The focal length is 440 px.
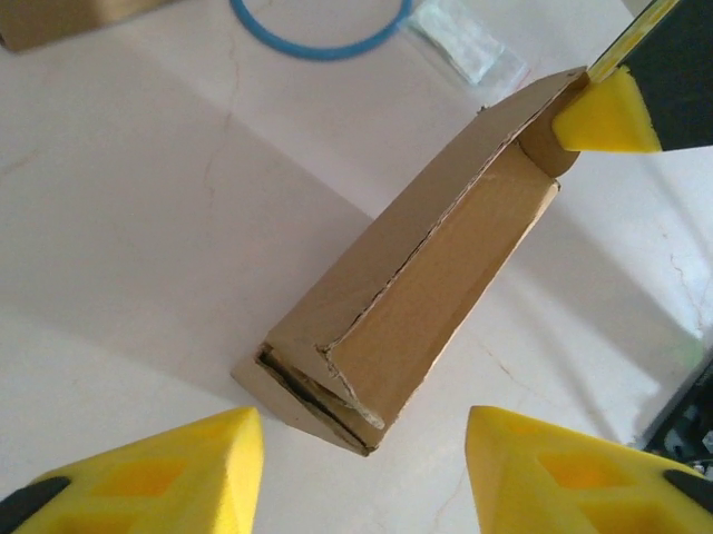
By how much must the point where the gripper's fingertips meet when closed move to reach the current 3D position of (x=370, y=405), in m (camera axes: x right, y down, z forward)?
(0.003, 0.011, 0.052)

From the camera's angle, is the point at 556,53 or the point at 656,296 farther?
the point at 556,53

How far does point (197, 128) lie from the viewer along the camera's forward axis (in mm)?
314

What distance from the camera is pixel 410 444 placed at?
0.304 m

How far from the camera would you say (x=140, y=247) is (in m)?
0.281

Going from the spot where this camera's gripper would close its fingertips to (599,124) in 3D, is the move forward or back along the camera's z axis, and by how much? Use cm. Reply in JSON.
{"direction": "forward", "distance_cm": 7.2}

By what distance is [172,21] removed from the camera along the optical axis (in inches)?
12.98

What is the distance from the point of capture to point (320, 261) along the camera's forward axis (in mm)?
318

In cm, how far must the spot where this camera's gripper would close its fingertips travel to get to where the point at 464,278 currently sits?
9.1

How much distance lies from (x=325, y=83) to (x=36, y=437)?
31.2 cm

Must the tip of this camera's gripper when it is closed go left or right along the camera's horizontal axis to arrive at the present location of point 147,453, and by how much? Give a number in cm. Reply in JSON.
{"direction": "left", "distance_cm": 3.6}

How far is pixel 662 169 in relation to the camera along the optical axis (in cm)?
47.0

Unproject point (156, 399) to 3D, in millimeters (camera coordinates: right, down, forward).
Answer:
(-121, 80, 262)

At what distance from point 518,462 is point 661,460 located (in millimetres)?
22

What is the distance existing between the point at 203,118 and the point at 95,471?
0.296 m

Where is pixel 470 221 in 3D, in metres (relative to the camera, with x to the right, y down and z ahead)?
(0.045, -0.018, 0.175)

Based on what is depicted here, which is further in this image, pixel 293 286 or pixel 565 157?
pixel 293 286

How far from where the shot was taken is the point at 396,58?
0.391 metres

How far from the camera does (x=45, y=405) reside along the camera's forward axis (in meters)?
0.243

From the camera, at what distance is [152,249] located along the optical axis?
11.14 inches

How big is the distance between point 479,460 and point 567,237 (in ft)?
1.195

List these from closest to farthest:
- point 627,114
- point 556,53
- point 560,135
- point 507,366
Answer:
point 627,114
point 560,135
point 507,366
point 556,53

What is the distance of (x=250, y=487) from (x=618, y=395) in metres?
0.384

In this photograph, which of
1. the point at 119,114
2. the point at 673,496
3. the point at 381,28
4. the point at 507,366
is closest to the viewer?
the point at 673,496

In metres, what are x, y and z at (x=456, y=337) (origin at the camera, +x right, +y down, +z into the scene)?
(0.076, 0.055, 0.337)

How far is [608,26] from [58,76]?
56.1 cm

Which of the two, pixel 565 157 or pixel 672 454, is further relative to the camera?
pixel 672 454
